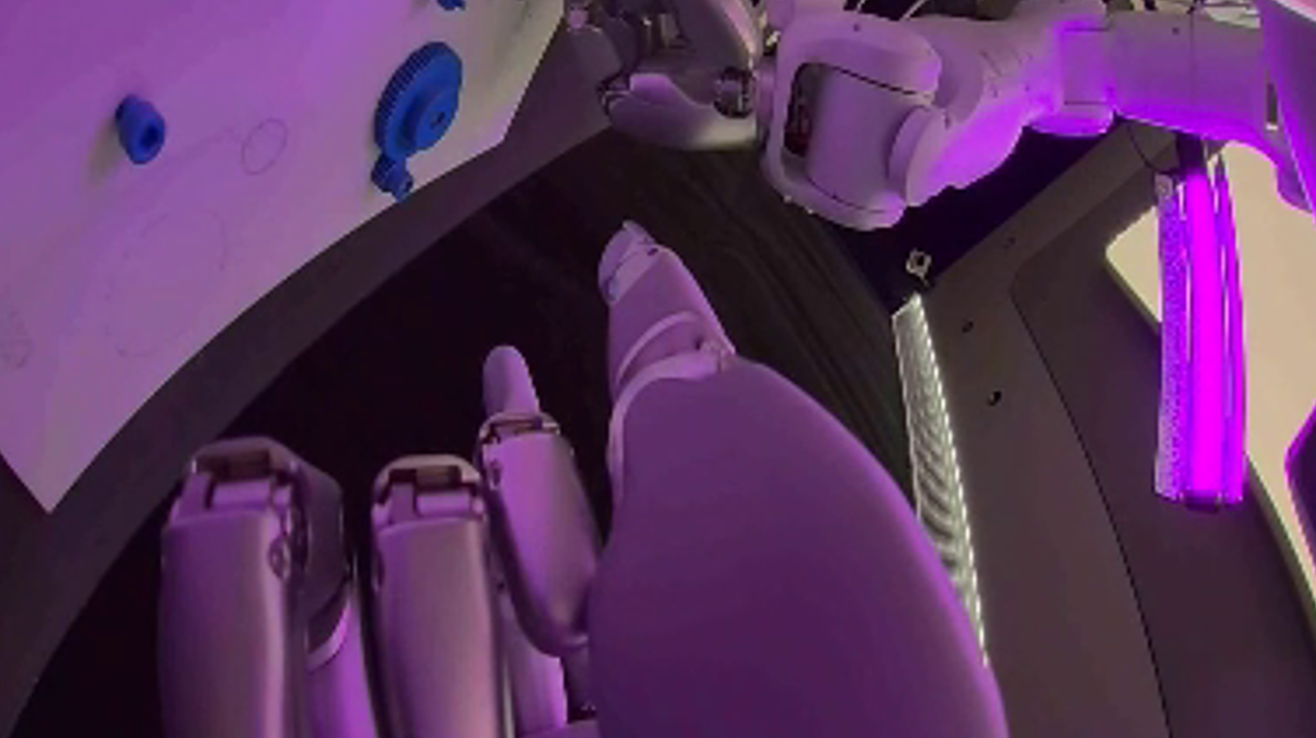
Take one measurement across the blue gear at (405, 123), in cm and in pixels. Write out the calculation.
Real size: about 7.3 cm
Opposite edges: (375, 172), (453, 51)
Size in pixels = sqrt((453 - 375)^2 + (172 - 51)^2) = 144 px
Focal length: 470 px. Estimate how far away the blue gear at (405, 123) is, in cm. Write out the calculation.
Depth = focal length * real size / size in pixels = 470 * 7.3 / 144 = 23.8 cm
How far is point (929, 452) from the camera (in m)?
2.25
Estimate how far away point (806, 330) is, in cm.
178.0
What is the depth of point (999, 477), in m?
1.81
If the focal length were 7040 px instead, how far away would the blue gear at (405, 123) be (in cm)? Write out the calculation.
Depth = focal length * real size / size in pixels = 7040 * 7.3 / 144 = 356.9 cm
